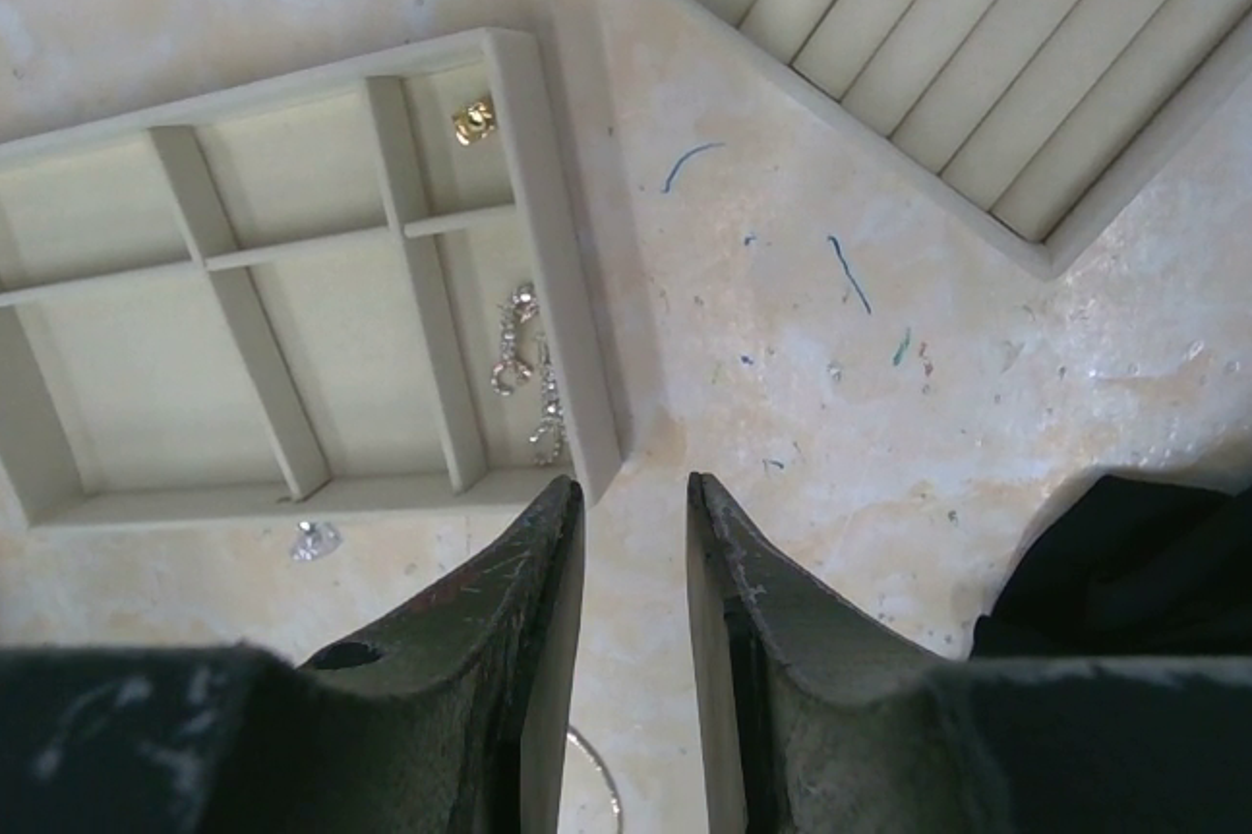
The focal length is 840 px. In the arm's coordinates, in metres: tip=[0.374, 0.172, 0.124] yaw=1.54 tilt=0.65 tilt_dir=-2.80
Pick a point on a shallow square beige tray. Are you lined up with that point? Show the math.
Shallow square beige tray: pixel (225, 264)
Spot straight below the gripper: (733, 352)
Error right in the image ≈ -0.158 m
Error up in the image ≈ 0.021 m
Image right, in the arm's axes = (cos(yaw), sin(yaw)) = (cos(1.54), sin(1.54)) = (0.031, 1.000)
Image up, in the arm's axes = (-sin(yaw), cos(yaw)) = (-1.000, 0.031)
Move = error right × image right + error up × image up = -0.158 × (0.031, 1.000) + 0.021 × (-1.000, 0.031) = (-0.026, -0.157) m
New position = tip + move = (0.374, 0.172) + (-0.026, -0.157) = (0.348, 0.015) m
Length of the move = √((-0.026)² + (-0.157)²) = 0.159 m
Lined up (within 0.02 m)? 0.159 ≥ 0.02, so no
